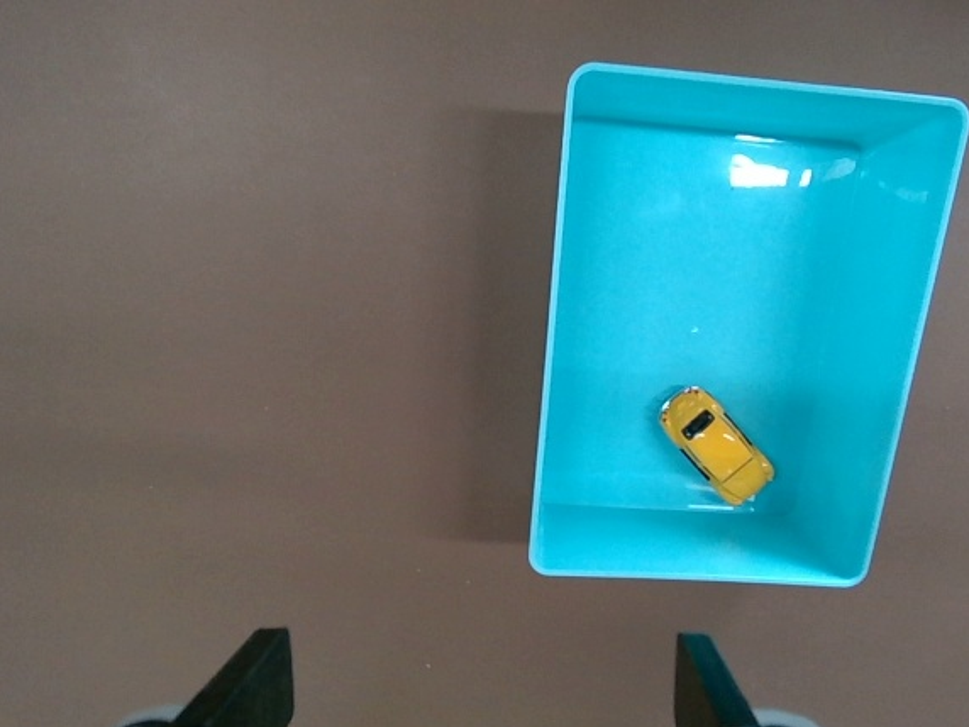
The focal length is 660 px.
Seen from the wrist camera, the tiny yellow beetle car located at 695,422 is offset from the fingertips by 13.8 centimetres to the right.
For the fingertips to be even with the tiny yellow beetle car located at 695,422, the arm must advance 34.0 centimetres.
